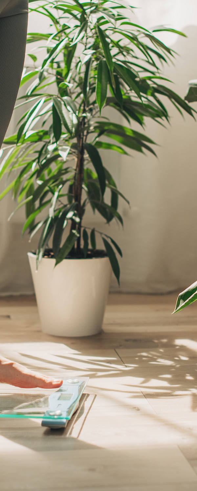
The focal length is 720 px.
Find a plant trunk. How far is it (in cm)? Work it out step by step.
Location: (78, 188)
Edges: (77, 252), (82, 130)
Span in pixels = sqrt((82 - 77)**2 + (252 - 130)**2) = 122 px
Real span ~ 40.5 cm
Distance from the camera = focal length * real span / span in pixels = 720 * 40.5 / 122 = 239.0 cm
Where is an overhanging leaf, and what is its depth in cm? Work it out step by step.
Location: (102, 83)
Edges: (100, 114), (103, 60)
Span in pixels = sqrt((103 - 100)**2 + (114 - 60)**2) = 54 px
Real span ~ 15.6 cm
Distance from the camera = focal length * real span / span in pixels = 720 * 15.6 / 54 = 208.0 cm
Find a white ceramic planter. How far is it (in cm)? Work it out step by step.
Location: (71, 294)
Edges: (65, 259), (77, 336)
Span in pixels = sqrt((77 - 65)**2 + (336 - 259)**2) = 78 px
Real span ~ 25.7 cm
Distance from the camera = focal length * real span / span in pixels = 720 * 25.7 / 78 = 237.2 cm
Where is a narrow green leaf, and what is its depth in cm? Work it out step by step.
Location: (107, 53)
Edges: (98, 25), (115, 88)
Span in pixels = sqrt((115 - 98)**2 + (88 - 25)**2) = 65 px
Real span ~ 18.4 cm
Distance from the camera = focal length * real span / span in pixels = 720 * 18.4 / 65 = 203.8 cm
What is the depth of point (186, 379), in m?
2.017
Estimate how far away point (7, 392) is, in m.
1.889
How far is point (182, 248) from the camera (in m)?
3.123
